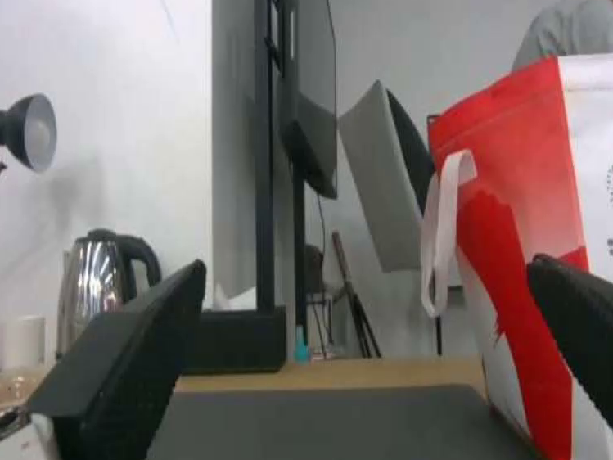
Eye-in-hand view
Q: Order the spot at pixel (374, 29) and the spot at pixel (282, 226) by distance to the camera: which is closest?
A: the spot at pixel (282, 226)
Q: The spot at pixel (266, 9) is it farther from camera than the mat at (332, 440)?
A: yep
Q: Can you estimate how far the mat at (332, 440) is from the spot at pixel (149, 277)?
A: ~60.4 cm
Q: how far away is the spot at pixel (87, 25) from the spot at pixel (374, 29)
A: ~251.3 cm
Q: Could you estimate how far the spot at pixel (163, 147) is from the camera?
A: ~101.2 cm
